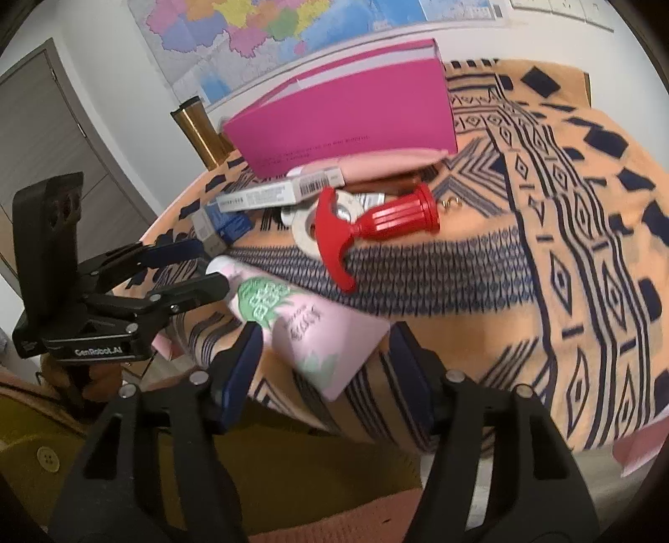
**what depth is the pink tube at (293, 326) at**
approximately 0.141 meters

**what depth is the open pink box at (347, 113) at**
approximately 0.239 meters

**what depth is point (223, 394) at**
approximately 0.064 meters

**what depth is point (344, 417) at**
approximately 0.118 meters

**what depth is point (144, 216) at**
approximately 1.235 meters

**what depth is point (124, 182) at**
approximately 1.088 meters

